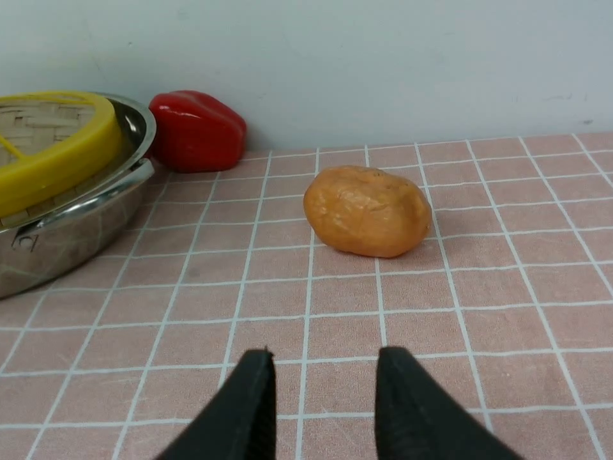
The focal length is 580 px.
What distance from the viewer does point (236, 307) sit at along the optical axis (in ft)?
1.296

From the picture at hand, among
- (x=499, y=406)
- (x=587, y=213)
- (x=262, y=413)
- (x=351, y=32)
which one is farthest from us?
(x=351, y=32)

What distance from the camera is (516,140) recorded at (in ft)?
1.819

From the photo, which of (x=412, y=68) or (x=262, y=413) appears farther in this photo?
(x=412, y=68)

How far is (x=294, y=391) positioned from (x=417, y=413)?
24.9cm

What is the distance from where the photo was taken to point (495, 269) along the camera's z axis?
39.5 cm

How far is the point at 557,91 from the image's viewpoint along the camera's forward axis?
0.552 meters

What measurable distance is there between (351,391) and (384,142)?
1.093 ft

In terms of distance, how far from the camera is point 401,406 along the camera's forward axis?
0.091 metres

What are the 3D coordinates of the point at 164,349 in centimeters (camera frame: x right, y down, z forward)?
(-9.0, 7.6, 36.8)

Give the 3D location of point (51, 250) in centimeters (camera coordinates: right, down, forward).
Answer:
(-17.7, 1.4, 40.3)

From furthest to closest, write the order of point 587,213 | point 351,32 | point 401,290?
point 351,32, point 587,213, point 401,290

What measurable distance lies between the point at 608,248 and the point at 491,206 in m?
0.092

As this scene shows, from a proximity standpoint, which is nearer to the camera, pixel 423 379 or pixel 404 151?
pixel 423 379

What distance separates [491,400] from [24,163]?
32.2 cm

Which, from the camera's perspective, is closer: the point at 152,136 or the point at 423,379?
the point at 423,379

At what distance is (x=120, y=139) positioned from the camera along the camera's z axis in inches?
18.40

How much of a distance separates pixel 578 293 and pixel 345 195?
16.2 cm

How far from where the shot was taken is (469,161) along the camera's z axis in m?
0.531

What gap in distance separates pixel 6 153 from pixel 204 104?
0.614 feet

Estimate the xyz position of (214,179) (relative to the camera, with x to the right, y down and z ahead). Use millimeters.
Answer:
(-89, -49, 562)

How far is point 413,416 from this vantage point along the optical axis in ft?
0.285

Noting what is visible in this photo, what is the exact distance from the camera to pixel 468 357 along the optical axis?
332mm
